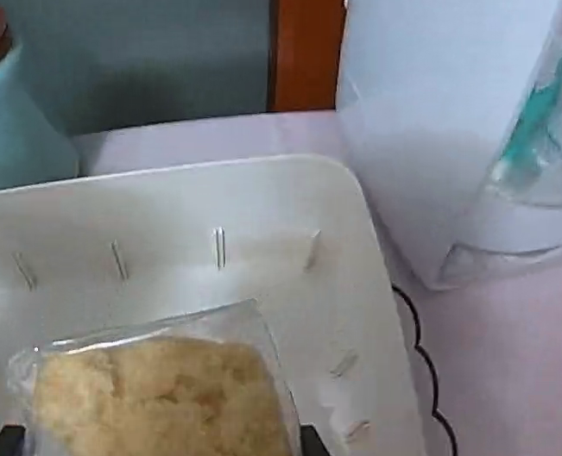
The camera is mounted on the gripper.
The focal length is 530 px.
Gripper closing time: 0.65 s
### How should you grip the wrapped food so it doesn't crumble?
Gently, with light pressure

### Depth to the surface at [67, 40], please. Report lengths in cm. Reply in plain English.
It's 36.6cm away.

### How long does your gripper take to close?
0.65 s

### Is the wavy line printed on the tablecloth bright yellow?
No, it's dark, nearly black

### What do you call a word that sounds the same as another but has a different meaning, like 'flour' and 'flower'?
Such a word is called a homophone.

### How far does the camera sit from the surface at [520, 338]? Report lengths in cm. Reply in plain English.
Depth: 31.9cm.

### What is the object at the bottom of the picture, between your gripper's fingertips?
A bread-like snack in clear plastic wrap

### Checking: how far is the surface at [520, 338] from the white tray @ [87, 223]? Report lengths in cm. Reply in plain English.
Approximately 27.9cm.

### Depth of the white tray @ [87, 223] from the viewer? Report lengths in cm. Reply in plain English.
I'd estimate 27.3cm.

